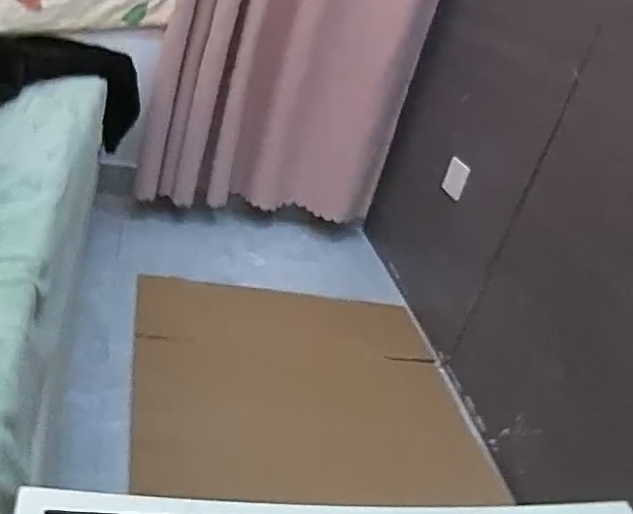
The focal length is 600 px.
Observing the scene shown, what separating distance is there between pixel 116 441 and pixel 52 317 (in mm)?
373

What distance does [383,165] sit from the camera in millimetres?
1848

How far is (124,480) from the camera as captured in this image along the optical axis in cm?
82.8

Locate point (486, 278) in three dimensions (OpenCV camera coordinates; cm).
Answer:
(36.3, 3.6, 125.1)

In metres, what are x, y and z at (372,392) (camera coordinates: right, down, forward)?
(0.115, 0.275, 1.199)

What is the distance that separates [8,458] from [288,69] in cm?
137.7

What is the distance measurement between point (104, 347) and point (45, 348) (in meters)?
0.575

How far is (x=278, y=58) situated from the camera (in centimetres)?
154.8

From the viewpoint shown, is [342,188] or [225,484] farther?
[342,188]

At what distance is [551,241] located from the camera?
1.072 metres

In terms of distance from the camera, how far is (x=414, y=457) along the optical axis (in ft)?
3.456

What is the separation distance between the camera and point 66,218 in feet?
2.270

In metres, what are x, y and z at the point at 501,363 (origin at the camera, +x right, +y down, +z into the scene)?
(0.372, 0.200, 1.148)

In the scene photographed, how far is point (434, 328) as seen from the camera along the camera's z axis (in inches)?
56.05

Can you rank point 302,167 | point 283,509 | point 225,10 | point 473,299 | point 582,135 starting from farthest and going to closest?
point 302,167 → point 225,10 → point 473,299 → point 582,135 → point 283,509

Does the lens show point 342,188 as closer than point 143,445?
No

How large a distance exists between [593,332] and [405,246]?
2.496 feet

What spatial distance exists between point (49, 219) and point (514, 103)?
39.79 inches

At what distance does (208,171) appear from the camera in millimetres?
1657

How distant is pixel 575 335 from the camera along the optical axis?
37.97 inches

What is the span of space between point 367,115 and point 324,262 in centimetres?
43.2

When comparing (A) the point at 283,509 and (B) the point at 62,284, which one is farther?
(B) the point at 62,284

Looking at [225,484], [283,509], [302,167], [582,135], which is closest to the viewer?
[283,509]
